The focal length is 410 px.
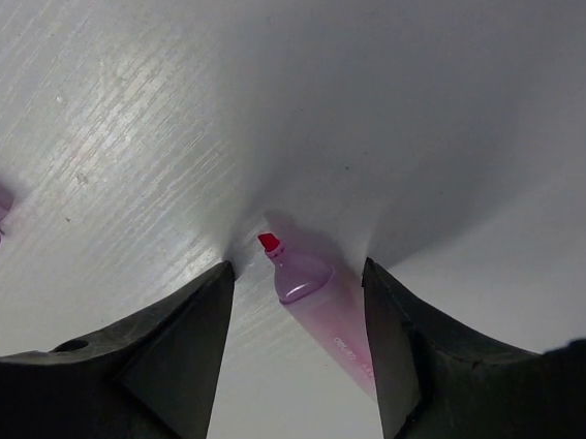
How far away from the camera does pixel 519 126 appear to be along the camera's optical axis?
0.122 metres

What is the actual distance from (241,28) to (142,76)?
0.032m

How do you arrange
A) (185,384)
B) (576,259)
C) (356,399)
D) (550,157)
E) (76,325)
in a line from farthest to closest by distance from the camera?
1. (356,399)
2. (76,325)
3. (576,259)
4. (550,157)
5. (185,384)

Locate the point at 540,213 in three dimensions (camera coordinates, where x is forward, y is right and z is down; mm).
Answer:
(137, 86, -2)

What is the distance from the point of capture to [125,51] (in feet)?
0.371

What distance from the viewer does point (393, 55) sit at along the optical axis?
112 millimetres

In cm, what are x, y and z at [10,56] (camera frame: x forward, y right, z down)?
(11.5, -7.8, -4.5)

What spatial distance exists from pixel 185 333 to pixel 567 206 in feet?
0.429

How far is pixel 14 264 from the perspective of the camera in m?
0.153

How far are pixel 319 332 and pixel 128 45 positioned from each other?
11.2 centimetres

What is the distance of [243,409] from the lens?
0.197 metres

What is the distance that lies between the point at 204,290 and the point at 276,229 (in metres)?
0.038

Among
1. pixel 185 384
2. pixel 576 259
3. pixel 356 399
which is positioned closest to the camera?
pixel 185 384

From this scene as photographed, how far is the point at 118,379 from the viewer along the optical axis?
2.49 inches

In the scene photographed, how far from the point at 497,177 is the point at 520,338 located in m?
0.082

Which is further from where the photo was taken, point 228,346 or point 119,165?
point 228,346

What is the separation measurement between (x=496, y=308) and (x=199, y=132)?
0.132 meters

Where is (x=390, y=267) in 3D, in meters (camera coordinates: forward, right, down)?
(0.150, 0.036, 0.018)

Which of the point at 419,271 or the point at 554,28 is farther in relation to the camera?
the point at 419,271

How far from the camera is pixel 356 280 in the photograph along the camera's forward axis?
15.4cm

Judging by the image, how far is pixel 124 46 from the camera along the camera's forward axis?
113 mm

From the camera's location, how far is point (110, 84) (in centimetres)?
11.8
